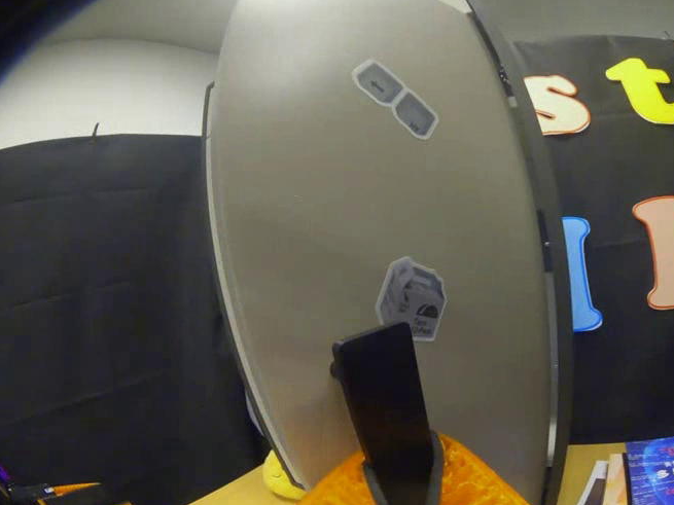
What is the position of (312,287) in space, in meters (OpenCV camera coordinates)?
(-0.010, 0.015, 0.126)

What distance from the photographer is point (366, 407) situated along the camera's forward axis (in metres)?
0.10

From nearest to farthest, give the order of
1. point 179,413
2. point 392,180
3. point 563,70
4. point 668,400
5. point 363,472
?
point 363,472 → point 392,180 → point 668,400 → point 563,70 → point 179,413

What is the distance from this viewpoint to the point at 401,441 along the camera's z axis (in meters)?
0.10

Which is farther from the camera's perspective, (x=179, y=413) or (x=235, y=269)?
(x=179, y=413)

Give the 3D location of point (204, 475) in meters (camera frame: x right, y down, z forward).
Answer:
(-0.648, 1.012, 1.046)

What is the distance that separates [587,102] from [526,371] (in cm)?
83.4

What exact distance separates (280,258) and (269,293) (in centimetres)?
1.5

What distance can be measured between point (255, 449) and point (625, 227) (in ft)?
4.70

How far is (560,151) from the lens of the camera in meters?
0.65

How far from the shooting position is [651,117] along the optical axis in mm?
498

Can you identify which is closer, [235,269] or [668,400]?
[235,269]

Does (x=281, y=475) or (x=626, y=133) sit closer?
(x=281, y=475)

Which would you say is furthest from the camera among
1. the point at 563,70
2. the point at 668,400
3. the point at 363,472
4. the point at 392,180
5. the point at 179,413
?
the point at 179,413

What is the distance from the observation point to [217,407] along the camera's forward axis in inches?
42.12

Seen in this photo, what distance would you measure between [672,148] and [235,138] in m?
0.94

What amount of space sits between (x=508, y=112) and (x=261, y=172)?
23.1 cm

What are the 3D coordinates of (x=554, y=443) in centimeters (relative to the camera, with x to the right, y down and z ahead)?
(21.2, 21.7, 22.9)

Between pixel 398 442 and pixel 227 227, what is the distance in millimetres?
107

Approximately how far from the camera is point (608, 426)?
53.2 cm

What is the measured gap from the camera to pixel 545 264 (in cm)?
23.9

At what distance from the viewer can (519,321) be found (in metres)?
0.21

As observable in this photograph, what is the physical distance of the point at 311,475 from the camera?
108mm
